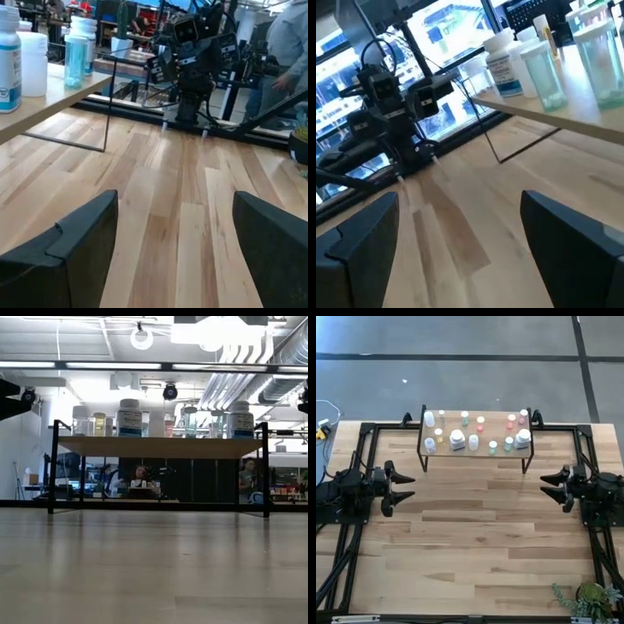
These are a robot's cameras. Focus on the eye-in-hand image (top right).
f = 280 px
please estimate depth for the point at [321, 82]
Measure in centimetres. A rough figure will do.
287 cm
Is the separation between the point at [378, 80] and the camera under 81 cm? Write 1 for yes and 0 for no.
1
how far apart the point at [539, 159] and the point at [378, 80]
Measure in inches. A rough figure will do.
14 in
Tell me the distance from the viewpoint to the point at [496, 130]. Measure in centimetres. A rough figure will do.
77 cm
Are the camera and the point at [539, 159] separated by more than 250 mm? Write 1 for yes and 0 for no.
1
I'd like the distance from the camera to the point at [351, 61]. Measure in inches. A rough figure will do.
115 in
